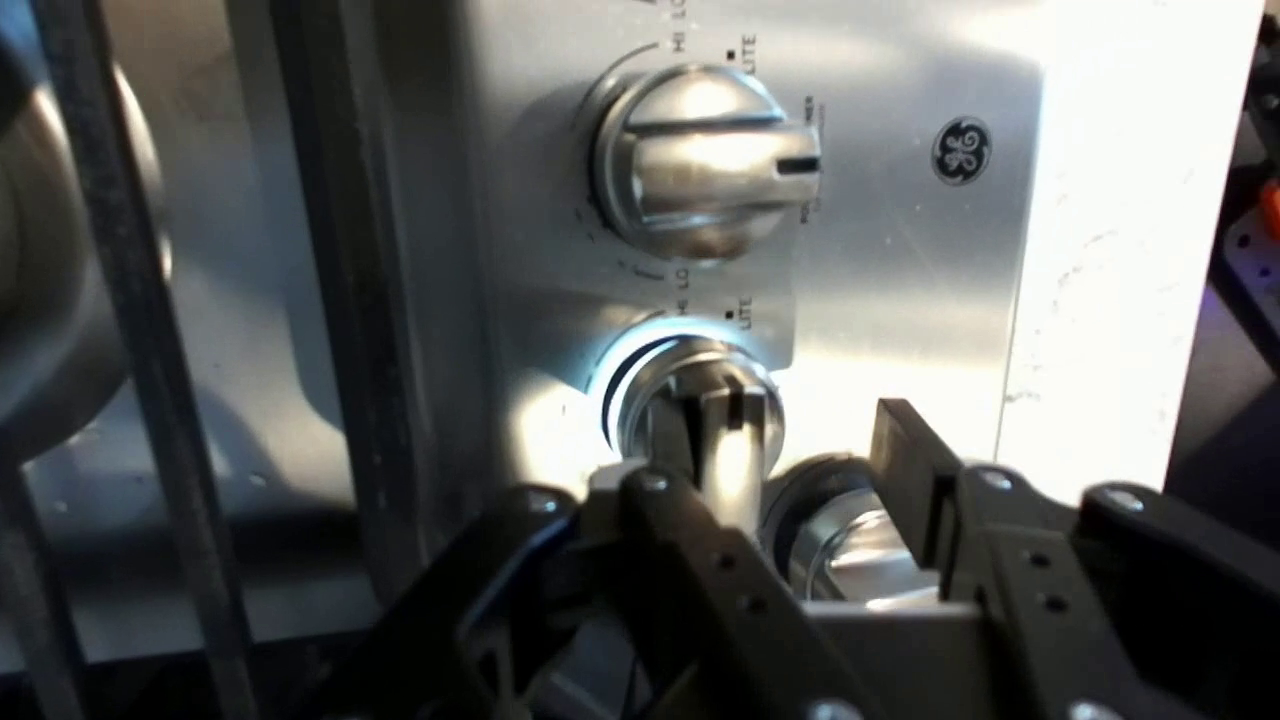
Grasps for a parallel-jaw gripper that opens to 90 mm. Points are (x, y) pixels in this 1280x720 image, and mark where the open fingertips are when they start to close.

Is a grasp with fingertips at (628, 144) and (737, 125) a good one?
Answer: No

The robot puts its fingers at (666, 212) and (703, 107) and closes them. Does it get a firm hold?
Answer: No

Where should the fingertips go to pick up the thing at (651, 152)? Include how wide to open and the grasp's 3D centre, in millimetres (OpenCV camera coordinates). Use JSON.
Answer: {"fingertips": [[649, 295], [723, 12]], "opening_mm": 64, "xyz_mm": [9, -46, 166]}

